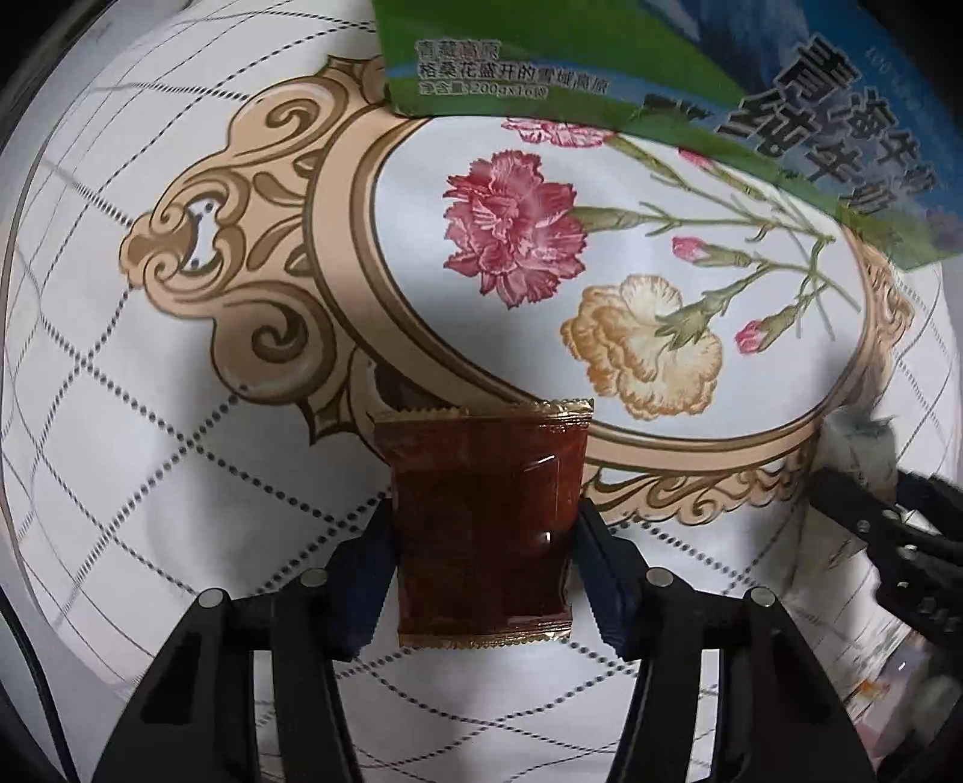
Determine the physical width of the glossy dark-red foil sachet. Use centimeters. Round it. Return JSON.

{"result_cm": 5}

